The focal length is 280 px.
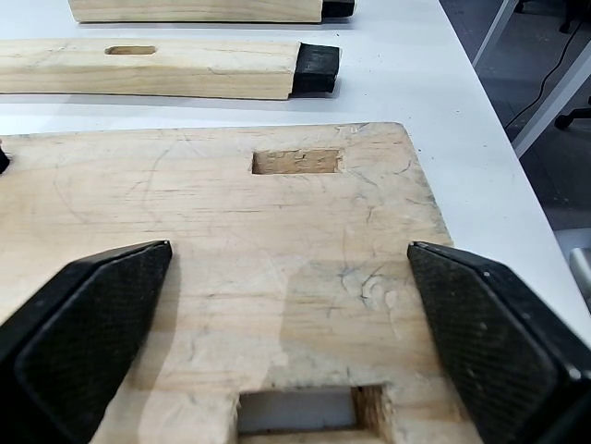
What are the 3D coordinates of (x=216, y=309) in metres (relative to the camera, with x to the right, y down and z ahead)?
(-0.026, 0.024, 0.093)

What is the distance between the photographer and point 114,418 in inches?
2.80

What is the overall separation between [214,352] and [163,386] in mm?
16

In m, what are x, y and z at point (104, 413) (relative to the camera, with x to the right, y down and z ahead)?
(-0.047, 0.043, 0.068)

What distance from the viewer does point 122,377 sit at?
0.072 meters

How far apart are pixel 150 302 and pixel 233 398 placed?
39 mm

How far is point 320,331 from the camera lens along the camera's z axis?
8.6cm

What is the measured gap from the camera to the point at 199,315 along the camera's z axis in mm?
93

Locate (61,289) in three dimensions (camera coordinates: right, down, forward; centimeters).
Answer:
(-5.0, 1.1, 6.1)

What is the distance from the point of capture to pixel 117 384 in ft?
0.231

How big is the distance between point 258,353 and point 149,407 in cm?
3.1

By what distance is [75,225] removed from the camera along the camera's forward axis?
0.105 meters

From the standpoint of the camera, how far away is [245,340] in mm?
87

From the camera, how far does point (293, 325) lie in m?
0.087

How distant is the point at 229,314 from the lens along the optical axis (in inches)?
3.62

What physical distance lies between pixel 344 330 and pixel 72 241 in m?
0.102
